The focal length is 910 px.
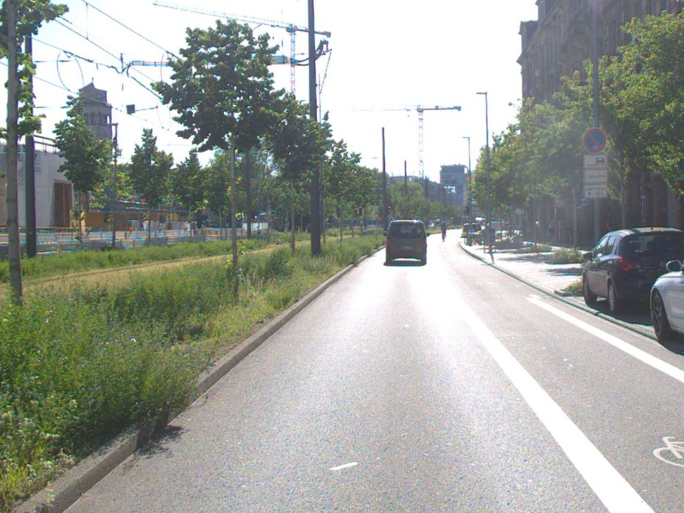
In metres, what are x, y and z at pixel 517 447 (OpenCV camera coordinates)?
(1.22, 1.26, 6.29)

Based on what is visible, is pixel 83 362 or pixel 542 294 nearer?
pixel 83 362

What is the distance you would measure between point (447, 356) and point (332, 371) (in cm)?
180

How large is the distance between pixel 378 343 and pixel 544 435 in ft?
18.2

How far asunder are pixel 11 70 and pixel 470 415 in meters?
4.63

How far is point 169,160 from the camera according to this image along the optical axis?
4773cm

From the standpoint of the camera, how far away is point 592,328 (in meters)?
13.9

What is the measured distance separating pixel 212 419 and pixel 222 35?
38.8 feet

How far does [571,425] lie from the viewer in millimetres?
6941

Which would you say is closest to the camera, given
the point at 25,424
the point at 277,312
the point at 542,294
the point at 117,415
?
the point at 25,424

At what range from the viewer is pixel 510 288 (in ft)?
76.1

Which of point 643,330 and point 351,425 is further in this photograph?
point 643,330

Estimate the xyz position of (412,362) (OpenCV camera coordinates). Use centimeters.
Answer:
(79, 115, 1032)

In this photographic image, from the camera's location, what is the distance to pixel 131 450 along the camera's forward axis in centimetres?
604

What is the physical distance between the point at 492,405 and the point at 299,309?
8731 mm

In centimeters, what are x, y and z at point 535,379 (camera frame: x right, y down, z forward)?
(196, 120, 915)

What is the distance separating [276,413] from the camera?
767cm

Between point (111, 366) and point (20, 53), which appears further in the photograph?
point (20, 53)

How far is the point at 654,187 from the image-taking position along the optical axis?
39977 millimetres

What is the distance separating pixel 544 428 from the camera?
6.96m

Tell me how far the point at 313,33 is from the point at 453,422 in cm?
2676

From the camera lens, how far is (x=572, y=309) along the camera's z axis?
56.5 ft

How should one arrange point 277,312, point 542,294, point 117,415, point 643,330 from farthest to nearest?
point 542,294 → point 277,312 → point 643,330 → point 117,415
